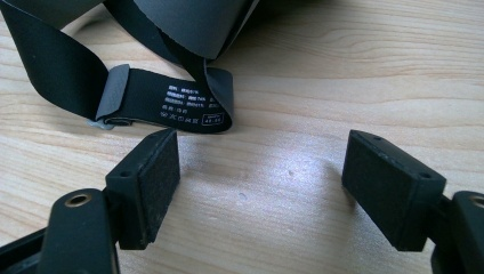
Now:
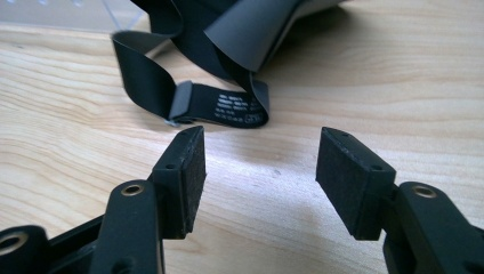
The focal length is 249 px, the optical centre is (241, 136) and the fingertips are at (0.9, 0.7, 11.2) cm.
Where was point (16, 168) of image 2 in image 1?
out of view
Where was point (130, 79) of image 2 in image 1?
[32, 60]
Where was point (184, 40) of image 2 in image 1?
[120, 7]
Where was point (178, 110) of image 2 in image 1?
[109, 106]
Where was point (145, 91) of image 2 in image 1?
[57, 80]
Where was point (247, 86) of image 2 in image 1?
[201, 77]
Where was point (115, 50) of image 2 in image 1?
[4, 14]
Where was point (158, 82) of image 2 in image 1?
[77, 67]
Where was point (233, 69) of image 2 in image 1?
[182, 53]
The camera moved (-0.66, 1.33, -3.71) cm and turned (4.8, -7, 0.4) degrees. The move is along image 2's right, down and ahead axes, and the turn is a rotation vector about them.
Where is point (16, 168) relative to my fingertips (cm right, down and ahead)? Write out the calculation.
Same point in image 1: out of view, so can't triangulate
Estimated depth ≈ 15.6 cm
Right of the camera = (x - centre x) · depth / focal length = (16 - 241) · 15.6 / 249 = -14.1 cm
Down from the camera = (y - centre y) · depth / focal length = (168 - 136) · 15.6 / 249 = 2.0 cm
From the fingertips = (right, down, depth) - fingertips = (-14.1, 2.0, 15.6) - (0.9, 0.7, 11.2) = (-15.0, 1.3, 4.4) cm
Would closing now pinch that exact spot? no
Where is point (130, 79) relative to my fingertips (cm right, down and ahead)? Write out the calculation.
Same point in image 1: (32, 60)
Lens distortion: small
Corrected for the turn = (32, 60) rotated by (-4.8, 7, -0.4) degrees = (82, 89)
Parallax in x = 82 - 130 = -48 px
Pixels from centre = 82 - 241 = -159 px
Depth = (focal length · move right - pixels from centre · move ahead) / parallax = (249 · (-0.66) - (-159) · (-3.71)) / (-48) = (-164.34 - 589.89) / (-48) = -754.23 / (-48) = 15.7 cm
Right of the camera = (x - centre x) · depth / focal length = (130 - 241) · 15.7 / 249 = -7.0 cm
Down from the camera = (y - centre y) · depth / focal length = (79 - 136) · 15.7 / 249 = -3.6 cm
From the fingertips = (right, down, depth) - fingertips = (-7.0, -3.6, 15.7) - (0.9, 0.7, 11.2) = (-7.9, -4.3, 4.5) cm
Would closing now pinch that exact spot? no
